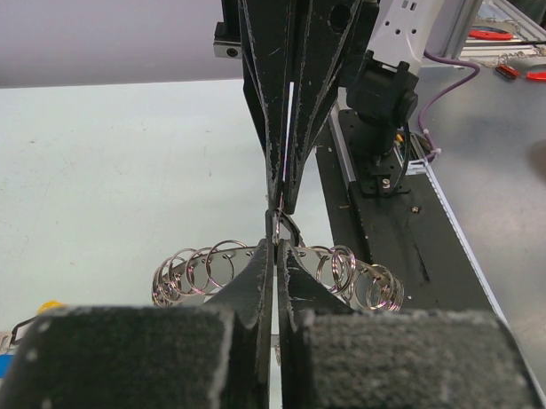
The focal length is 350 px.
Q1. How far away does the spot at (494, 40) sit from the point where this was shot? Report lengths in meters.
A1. 0.802m

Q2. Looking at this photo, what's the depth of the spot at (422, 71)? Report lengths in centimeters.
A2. 70.9cm

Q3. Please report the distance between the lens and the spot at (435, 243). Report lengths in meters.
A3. 0.429m

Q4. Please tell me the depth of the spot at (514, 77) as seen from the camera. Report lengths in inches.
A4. 27.0in

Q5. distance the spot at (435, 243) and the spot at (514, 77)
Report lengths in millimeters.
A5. 491mm

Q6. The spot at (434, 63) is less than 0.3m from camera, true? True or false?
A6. false

